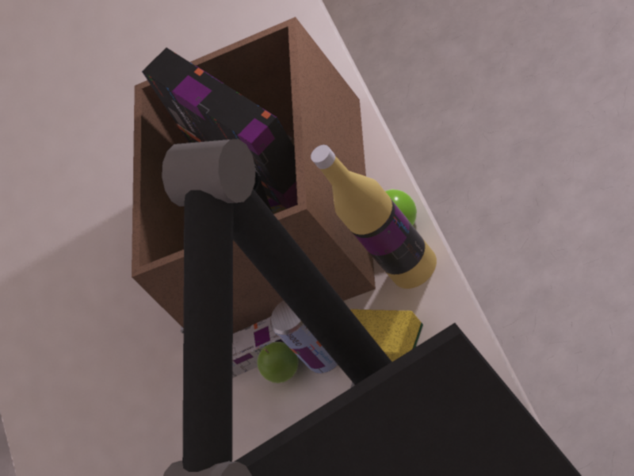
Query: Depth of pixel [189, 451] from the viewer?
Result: 2.39 meters
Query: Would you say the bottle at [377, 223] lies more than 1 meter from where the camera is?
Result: yes
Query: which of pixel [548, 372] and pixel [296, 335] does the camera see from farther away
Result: pixel [548, 372]
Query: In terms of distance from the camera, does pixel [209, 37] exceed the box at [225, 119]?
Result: yes
